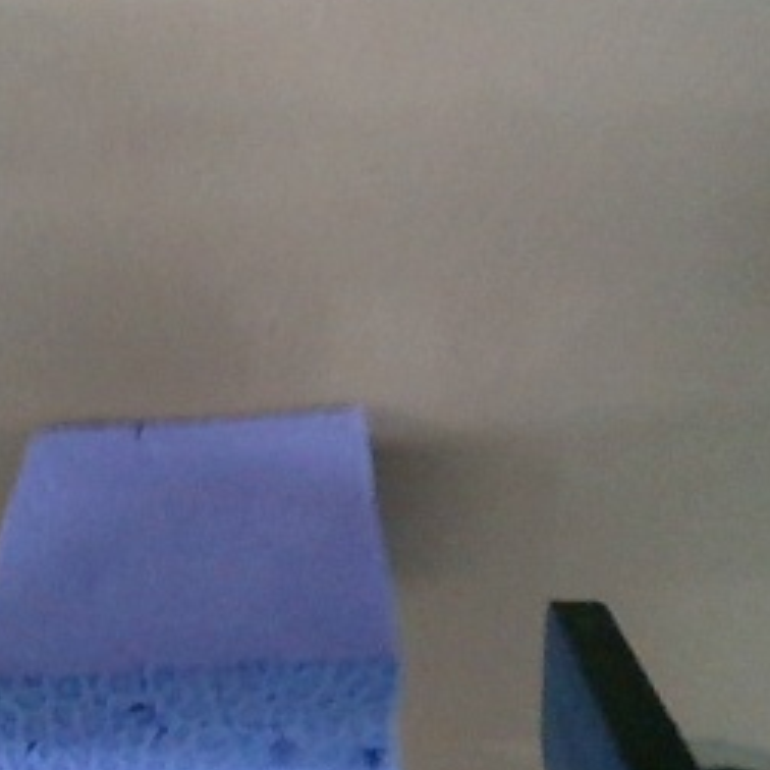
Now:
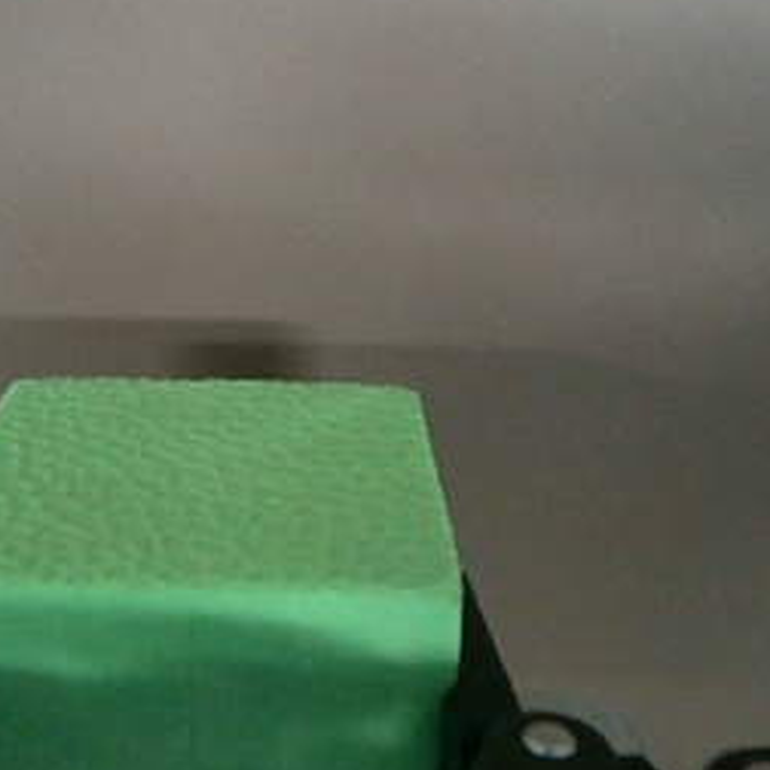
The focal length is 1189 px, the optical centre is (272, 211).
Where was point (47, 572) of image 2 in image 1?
moved
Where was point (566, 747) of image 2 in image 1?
on the gripper
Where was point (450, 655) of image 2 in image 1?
on the gripper
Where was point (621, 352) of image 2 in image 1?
out of view
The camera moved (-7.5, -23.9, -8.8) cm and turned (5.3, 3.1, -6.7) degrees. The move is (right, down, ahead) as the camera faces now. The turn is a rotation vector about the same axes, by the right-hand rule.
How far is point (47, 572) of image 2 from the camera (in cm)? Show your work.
Match in image 1: it moved, so can't triangulate
Estimated depth ≈ 12.4 cm
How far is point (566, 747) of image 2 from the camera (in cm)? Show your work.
Match in image 1: it moves with the camera, so can't triangulate
Estimated depth ≈ 11.2 cm
